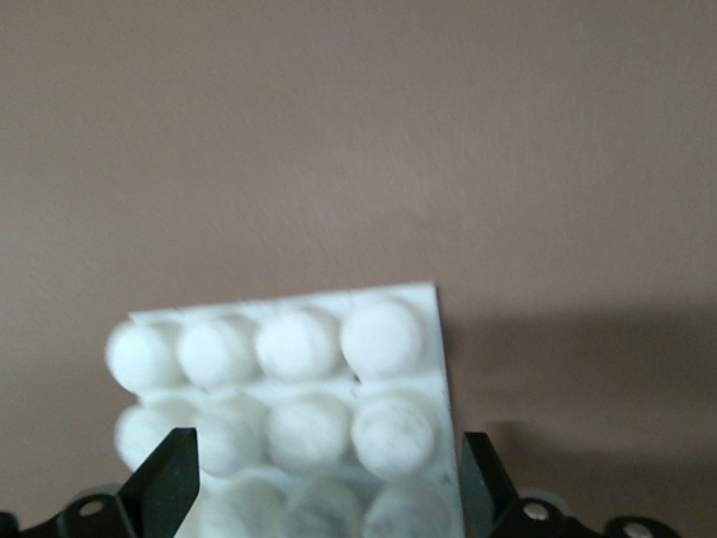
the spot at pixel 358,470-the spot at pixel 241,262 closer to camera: the spot at pixel 358,470
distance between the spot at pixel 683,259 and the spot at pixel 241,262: 16 centimetres
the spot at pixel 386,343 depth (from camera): 16 centimetres
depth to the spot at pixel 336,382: 18 centimetres
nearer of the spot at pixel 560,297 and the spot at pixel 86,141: the spot at pixel 560,297
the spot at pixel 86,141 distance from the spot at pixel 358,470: 19 centimetres
